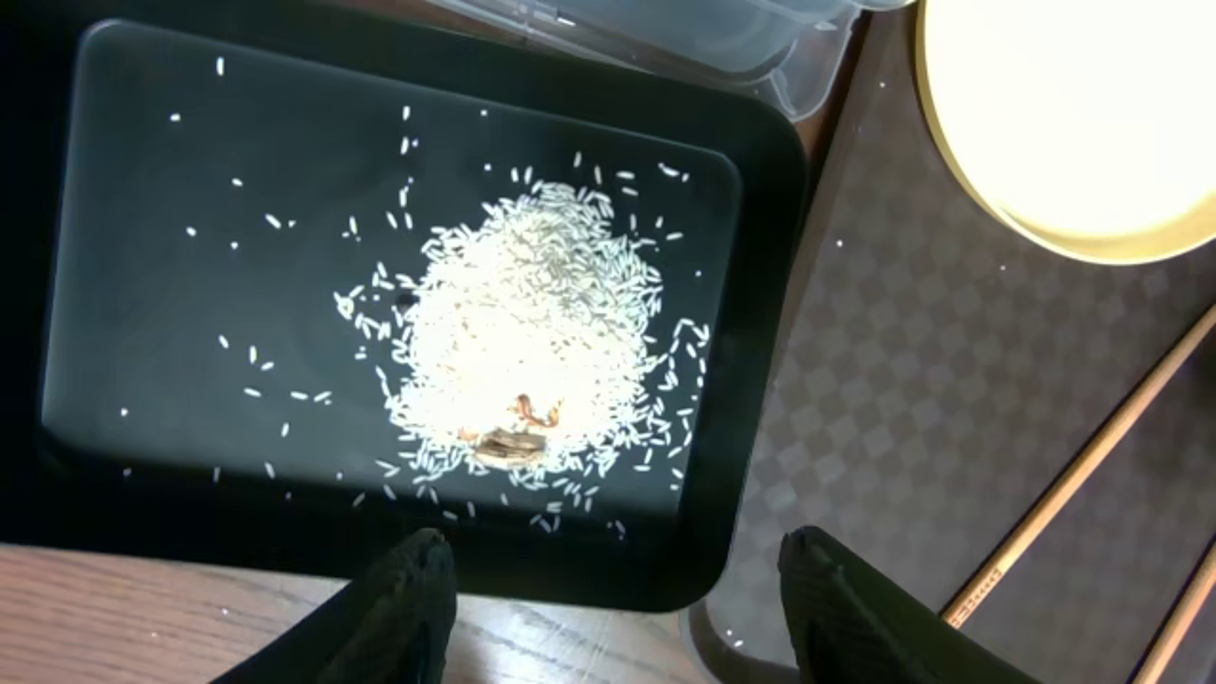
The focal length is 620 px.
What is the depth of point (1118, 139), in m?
0.264
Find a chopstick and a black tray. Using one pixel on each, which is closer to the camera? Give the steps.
Chopstick: pixel (1099, 447), depth ≈ 28.3 cm
Black tray: pixel (289, 126), depth ≈ 22.3 cm
Depths: 22.3 < 28.3
Closer to the camera: black tray
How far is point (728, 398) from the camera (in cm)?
25.1
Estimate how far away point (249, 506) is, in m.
0.236
